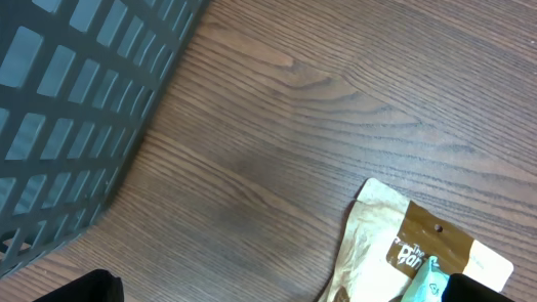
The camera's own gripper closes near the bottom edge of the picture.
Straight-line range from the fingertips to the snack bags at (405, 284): 23.0 centimeters.
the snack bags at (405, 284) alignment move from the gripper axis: Right by 11.2 centimeters and down by 14.0 centimeters.
